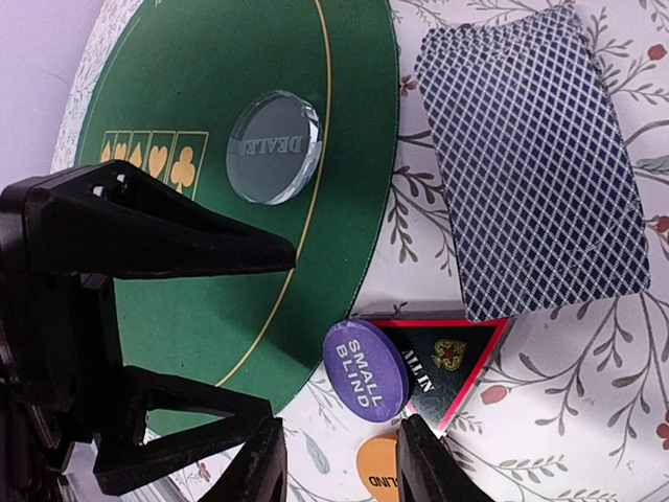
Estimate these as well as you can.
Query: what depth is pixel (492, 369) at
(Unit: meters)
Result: It's 0.122 meters away.
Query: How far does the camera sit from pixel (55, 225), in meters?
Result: 0.067 meters or so.
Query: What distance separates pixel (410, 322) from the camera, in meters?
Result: Roughly 0.131 meters.
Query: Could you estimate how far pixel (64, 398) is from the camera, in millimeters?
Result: The depth is 82 millimeters.
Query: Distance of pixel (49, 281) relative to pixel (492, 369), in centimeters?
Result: I get 15.1 centimeters.
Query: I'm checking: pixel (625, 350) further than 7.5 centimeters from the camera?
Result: yep
